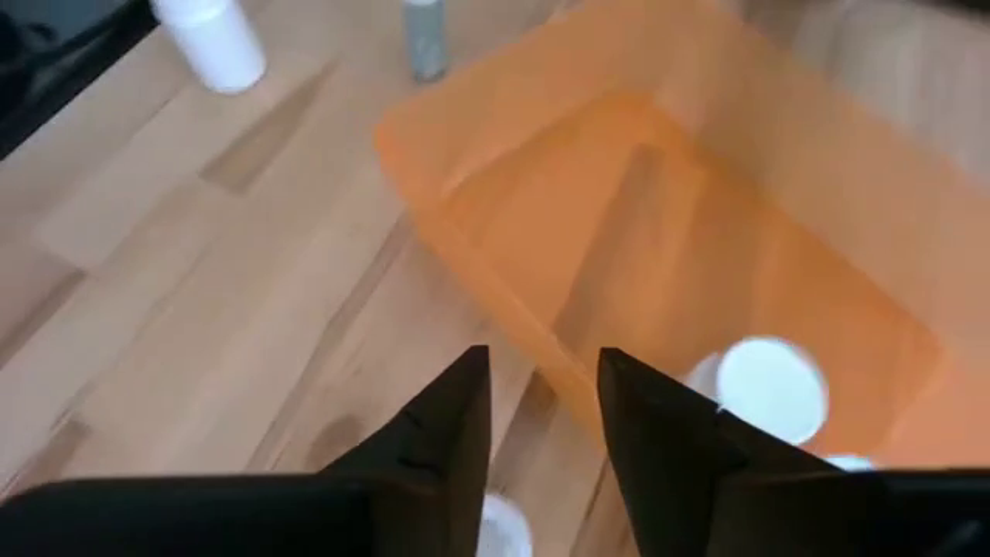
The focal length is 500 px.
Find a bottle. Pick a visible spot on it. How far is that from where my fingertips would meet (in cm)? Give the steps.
Where the fingertips would meet: pixel (553, 367), depth: about 10.9 cm
Bottle: pixel (421, 39), depth: about 28.4 cm
Forward = object depth - fingertip depth = 28.4 - 10.9 = 17.5 cm
Right of the fingertips: about -5.7 cm
Down from the fingertips: about -15.6 cm
Total distance = sqrt(forward^2 + right^2 + down^2) = sqrt(17.5^2 + (-5.7)^2 + (-15.6)^2) = 24.1 cm
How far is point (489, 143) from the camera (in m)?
0.274
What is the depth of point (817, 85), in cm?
23.4
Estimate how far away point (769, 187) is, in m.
0.278
